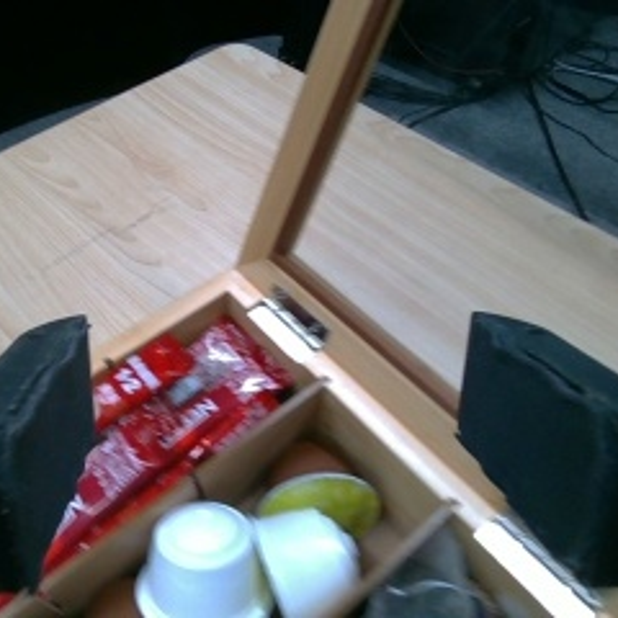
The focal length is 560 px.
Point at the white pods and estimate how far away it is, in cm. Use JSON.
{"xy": [204, 562], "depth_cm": 20.0}
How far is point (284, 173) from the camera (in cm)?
25.3
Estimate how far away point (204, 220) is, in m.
0.417
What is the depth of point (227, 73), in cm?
54.1
